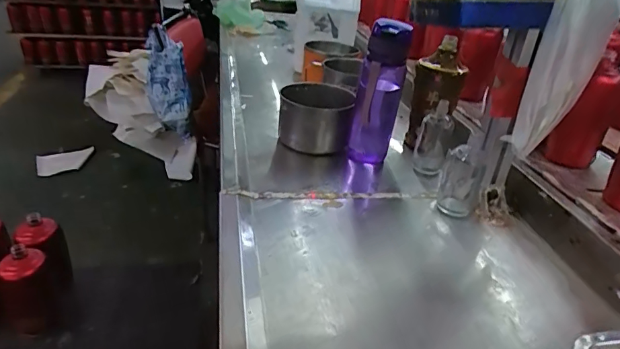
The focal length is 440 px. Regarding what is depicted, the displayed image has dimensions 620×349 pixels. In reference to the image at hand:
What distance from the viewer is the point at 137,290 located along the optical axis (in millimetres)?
943

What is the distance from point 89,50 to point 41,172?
84.9cm

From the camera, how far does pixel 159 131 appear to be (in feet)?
5.21

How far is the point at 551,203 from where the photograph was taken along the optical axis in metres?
0.63

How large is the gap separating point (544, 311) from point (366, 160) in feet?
1.16

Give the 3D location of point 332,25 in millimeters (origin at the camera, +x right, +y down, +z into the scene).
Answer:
(54, -360, 1051)

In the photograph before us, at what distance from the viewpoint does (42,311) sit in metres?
0.82

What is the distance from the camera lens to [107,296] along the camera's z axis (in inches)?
36.42

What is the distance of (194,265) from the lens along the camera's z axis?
3.292 ft

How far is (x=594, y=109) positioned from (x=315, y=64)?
52.6cm

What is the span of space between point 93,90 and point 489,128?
152.6 cm

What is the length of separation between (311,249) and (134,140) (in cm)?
140.8

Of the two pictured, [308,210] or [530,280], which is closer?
[530,280]

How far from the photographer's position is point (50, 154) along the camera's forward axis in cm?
182.2

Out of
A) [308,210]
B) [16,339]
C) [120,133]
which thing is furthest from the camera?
[120,133]

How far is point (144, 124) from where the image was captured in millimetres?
1603

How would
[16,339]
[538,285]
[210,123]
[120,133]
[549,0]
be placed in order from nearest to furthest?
[549,0]
[538,285]
[16,339]
[210,123]
[120,133]

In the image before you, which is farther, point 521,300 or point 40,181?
point 40,181

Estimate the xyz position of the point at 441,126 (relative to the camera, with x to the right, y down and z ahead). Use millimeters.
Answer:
(215, -79, 714)

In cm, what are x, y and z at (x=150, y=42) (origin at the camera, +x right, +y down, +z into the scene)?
(-44.5, -37.1, 121.9)

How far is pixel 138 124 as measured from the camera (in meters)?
1.61

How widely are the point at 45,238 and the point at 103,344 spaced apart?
0.24 metres
